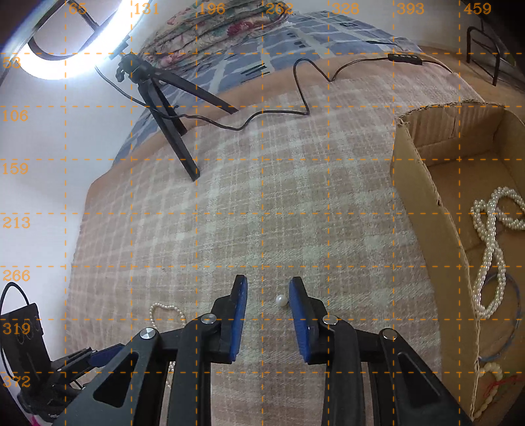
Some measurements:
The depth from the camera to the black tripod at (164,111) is 20.3 centimeters.
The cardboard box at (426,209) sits 8.8 centimeters from the camera.
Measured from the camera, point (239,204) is 20.1 centimeters away.
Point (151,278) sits 21.3 centimeters from the camera.
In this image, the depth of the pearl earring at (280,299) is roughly 14.6 centimeters.
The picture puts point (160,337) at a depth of 6.7 centimeters.
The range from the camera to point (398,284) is 11.6 centimeters.
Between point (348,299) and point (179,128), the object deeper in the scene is point (179,128).
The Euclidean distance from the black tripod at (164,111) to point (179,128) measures 11.6 centimeters.
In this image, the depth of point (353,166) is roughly 16.7 centimeters.
